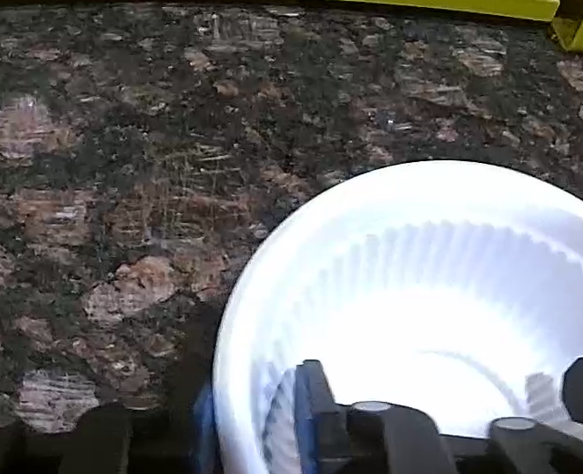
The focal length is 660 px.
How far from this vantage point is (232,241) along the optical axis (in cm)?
24.6

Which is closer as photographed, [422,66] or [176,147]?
[176,147]

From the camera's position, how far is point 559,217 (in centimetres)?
17.8

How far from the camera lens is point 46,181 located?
0.25 metres

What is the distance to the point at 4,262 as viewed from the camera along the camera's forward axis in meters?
0.23

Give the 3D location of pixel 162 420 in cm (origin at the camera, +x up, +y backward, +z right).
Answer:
(-3.1, -10.7, -2.2)

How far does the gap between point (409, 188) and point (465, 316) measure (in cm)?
4.7

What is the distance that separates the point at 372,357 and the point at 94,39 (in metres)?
0.21

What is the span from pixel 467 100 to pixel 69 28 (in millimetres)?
199

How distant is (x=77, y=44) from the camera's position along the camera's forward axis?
0.30 m

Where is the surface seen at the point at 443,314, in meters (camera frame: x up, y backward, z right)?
(-0.023, -0.196, 0.046)

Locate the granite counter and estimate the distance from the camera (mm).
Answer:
(171, 107), 281 mm

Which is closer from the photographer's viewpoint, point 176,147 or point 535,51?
point 176,147

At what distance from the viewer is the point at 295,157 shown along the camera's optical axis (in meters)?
0.27

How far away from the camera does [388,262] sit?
186 millimetres

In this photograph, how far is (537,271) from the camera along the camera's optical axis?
0.612 feet

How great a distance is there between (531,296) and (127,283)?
0.14 metres

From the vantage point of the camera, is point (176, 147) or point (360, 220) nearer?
point (360, 220)
